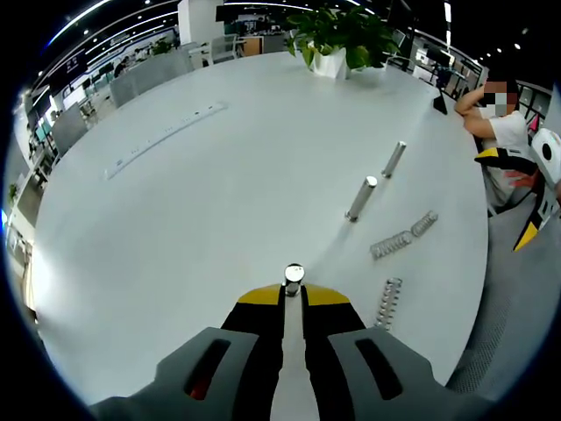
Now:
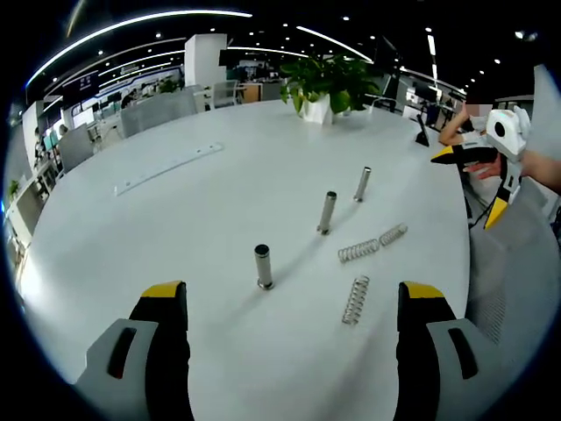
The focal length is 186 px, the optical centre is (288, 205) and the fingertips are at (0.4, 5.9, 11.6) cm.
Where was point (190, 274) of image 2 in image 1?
[208, 269]
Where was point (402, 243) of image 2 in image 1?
[433, 234]
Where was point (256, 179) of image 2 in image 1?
[266, 145]
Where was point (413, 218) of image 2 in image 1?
[441, 205]
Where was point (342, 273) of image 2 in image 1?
[374, 270]
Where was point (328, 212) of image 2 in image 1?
[361, 201]
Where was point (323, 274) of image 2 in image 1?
[355, 271]
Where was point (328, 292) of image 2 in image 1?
[361, 293]
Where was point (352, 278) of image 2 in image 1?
[384, 277]
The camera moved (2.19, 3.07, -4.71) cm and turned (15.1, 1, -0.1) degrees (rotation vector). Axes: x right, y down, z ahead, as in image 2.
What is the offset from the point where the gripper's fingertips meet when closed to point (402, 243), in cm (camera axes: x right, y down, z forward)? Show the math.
Match in image 1: (433, 234)
Lens distortion: significant, but it mostly cancels in the depth
Without the rotation = (433, 234) rotated by (-15.1, -1, 0.1) degrees = (439, 287)
Shift in y = 287 - 243 = 44 px
Pixels from centre = 287 - 205 = 82 px
Depth = (focal length · move down - pixels from centre · move ahead) / shift = (186 · 3.07 - 82 · (-4.71)) / 44 = (571.02 - (-386.22)) / 44 = 957.24 / 44 = 21.8 cm
Right of the camera ≈ 15.8 cm
Down from the camera ≈ 5.3 cm
Offset = (right, down, depth) - fingertips = (15.8, 5.3, 21.8) - (0.4, 5.9, 11.6) = (15.4, -0.6, 10.2) cm
Would the fingertips close on that exact spot? no
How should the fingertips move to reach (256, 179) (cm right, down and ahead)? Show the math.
Match in image 1: (266, 145)
Lens distortion: too large to triangulate
Depth ≈ 32.5 cm
Right of the camera = (x - centre x) · depth / focal length = (256 - 288) · 32.5 / 186 = -5.6 cm
Down from the camera = (y - centre y) · depth / focal length = (179 - 205) · 32.5 / 186 = -4.5 cm
Offset = (right, down, depth) - fingertips = (-5.6, -4.5, 32.5) - (0.4, 5.9, 11.6) = (-6.0, -10.4, 20.9) cm
Would the fingertips close on that exact spot? no
